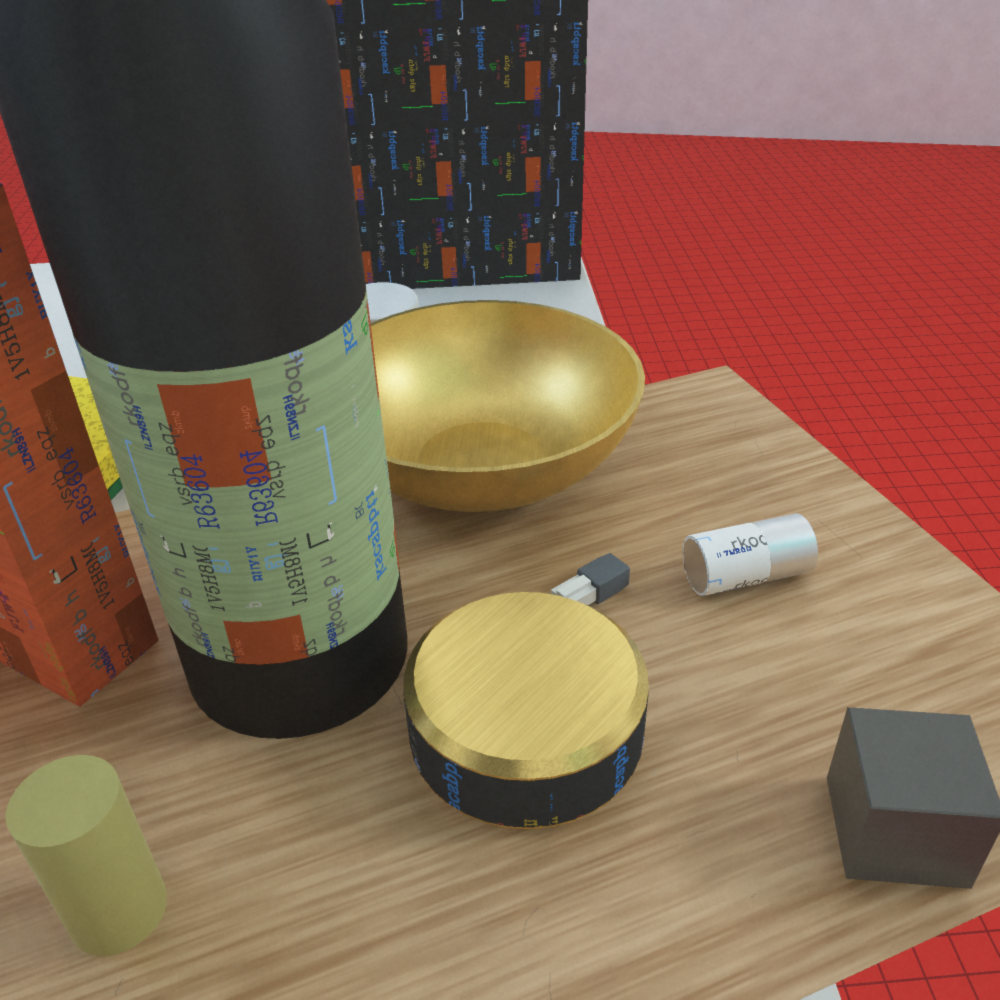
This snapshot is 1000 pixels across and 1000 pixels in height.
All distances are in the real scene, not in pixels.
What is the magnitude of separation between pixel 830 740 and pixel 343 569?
7.29 inches

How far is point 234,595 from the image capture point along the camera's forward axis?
12.30 inches

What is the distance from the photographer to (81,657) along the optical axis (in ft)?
1.190

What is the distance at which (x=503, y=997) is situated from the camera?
280 millimetres

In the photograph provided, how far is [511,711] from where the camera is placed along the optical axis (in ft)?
1.047

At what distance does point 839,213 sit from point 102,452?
2.570m

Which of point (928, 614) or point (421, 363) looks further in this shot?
point (421, 363)

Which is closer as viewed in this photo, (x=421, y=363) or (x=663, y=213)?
(x=421, y=363)

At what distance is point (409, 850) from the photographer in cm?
31.9

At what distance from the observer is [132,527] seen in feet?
1.501

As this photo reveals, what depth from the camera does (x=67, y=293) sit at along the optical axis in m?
0.263

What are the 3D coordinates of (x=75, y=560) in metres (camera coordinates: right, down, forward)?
(-0.152, 0.022, 0.346)

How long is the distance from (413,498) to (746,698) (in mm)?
164

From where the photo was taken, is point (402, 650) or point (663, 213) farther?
point (663, 213)

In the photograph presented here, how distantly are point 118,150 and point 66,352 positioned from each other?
41.2 centimetres

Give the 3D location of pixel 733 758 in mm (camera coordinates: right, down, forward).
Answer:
(83, 92, 344)

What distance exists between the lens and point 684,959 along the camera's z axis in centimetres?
28.8
